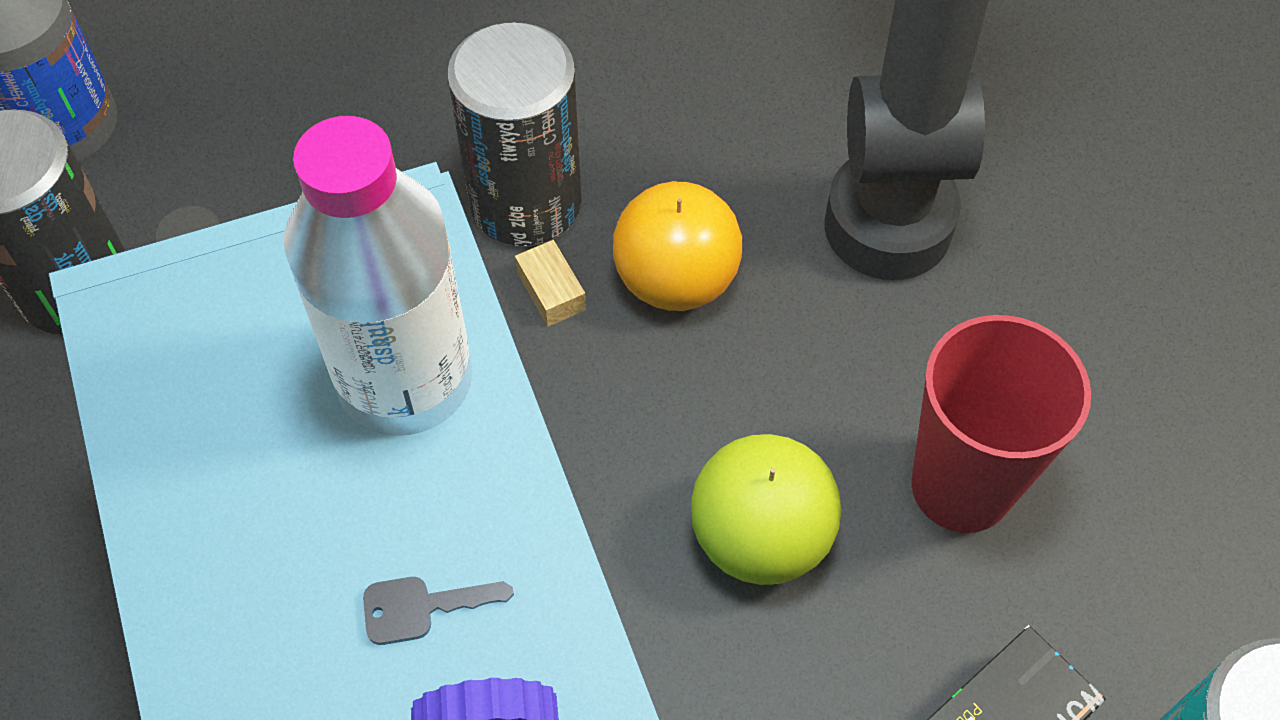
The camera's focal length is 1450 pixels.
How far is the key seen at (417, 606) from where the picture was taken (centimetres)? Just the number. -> 51.8
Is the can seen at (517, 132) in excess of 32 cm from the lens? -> Yes
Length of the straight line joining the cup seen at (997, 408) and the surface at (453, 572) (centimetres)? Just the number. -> 33.5
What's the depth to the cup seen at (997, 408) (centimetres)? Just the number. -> 74.3
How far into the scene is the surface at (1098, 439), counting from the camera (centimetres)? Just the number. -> 78.1
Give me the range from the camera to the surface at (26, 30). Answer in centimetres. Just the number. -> 78.8
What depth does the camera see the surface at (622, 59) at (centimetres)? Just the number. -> 91.5
